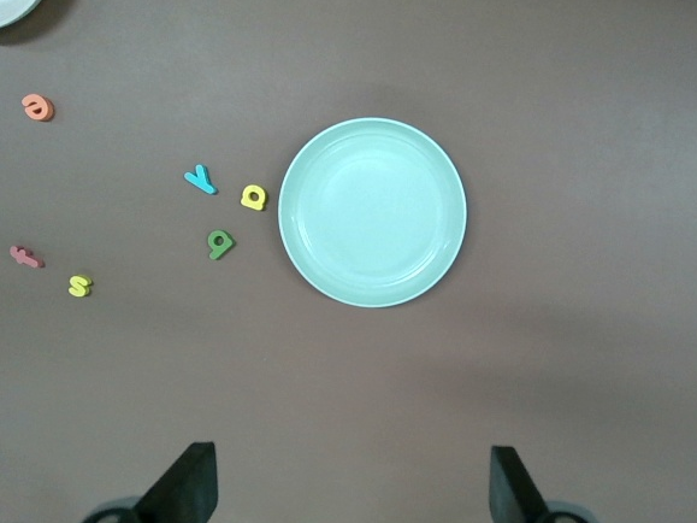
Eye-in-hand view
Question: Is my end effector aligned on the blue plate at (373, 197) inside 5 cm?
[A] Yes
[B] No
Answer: [B]

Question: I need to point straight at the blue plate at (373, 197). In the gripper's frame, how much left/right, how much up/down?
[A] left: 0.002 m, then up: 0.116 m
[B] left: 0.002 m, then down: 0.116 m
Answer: [A]

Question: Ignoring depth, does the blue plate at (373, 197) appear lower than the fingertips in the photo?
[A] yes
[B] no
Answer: [B]

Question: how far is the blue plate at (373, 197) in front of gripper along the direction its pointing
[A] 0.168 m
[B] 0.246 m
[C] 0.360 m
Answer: [C]

